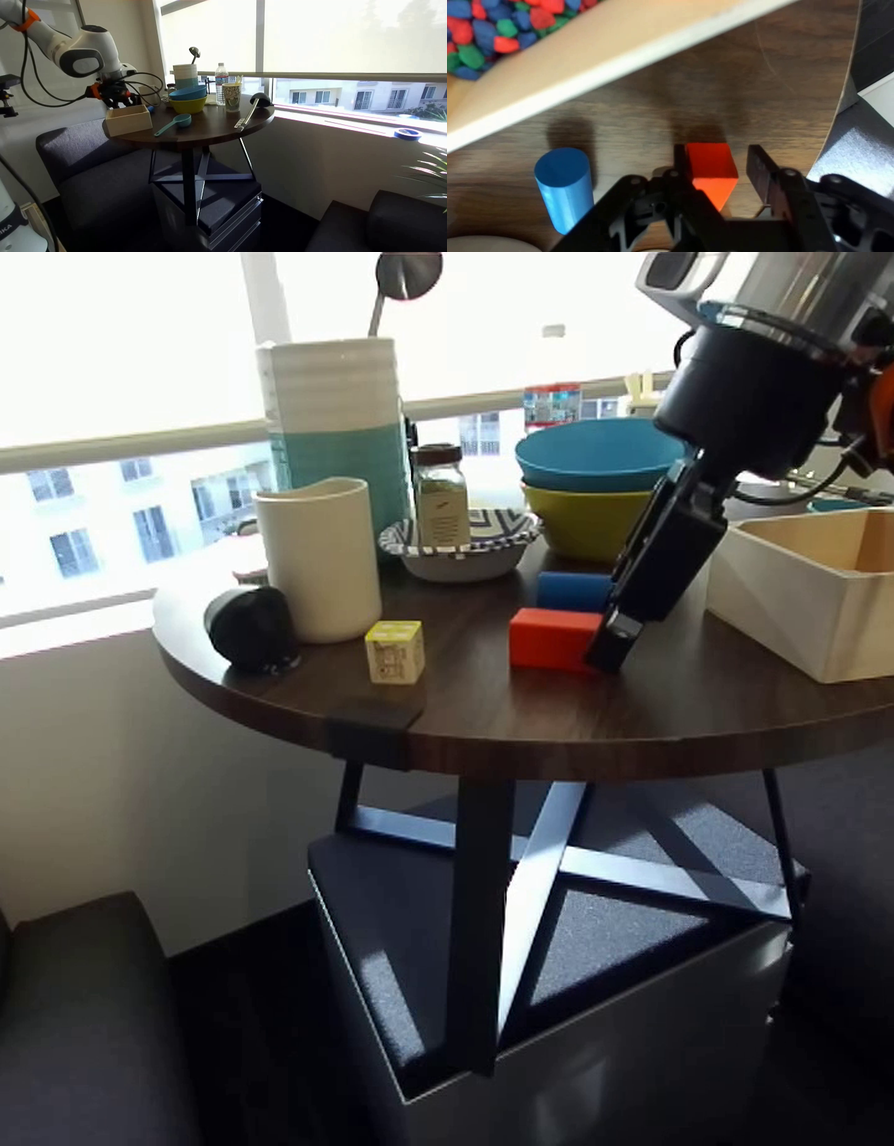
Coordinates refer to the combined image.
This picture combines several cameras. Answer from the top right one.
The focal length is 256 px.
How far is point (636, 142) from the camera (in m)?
0.16
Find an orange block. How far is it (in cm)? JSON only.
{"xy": [712, 161], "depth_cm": 15.8}
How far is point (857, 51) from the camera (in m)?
1.38
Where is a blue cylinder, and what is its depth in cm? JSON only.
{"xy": [563, 189], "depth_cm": 14.0}
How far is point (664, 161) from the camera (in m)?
0.18
